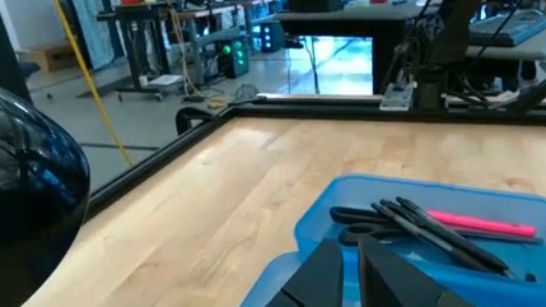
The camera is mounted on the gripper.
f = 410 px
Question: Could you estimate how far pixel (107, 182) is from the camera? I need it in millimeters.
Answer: Roughly 540 mm.

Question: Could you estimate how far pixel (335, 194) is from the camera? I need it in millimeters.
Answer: Roughly 432 mm.

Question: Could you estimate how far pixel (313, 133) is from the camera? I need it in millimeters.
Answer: Roughly 693 mm.

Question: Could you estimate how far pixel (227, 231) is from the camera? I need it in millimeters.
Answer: Roughly 433 mm.

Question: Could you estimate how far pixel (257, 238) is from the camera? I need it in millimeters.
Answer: Roughly 414 mm.

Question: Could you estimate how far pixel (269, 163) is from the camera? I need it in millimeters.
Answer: Roughly 592 mm.

